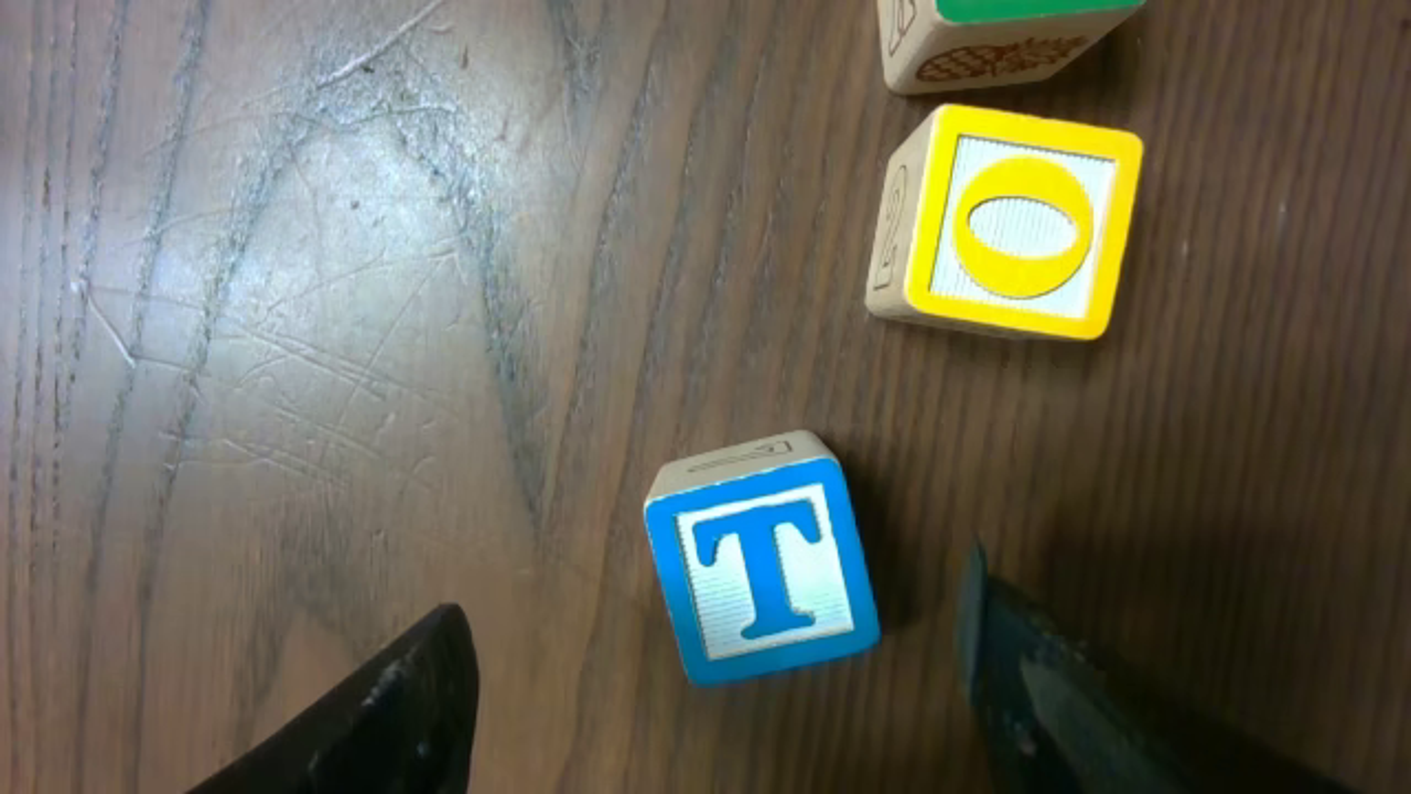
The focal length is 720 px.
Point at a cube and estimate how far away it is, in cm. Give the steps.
Position in the image: (752, 528)
Edge pixels: (660, 583), (857, 534)
Span in pixels = sqrt((857 - 660)^2 + (583 - 534)^2) = 203 px
Actual span ≈ 3.0 cm
Distance = focal length * actual span / span in pixels = 720 * 3.0 / 203 = 10.6 cm
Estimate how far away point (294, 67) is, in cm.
13.2
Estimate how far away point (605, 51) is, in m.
0.130
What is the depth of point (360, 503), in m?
0.138
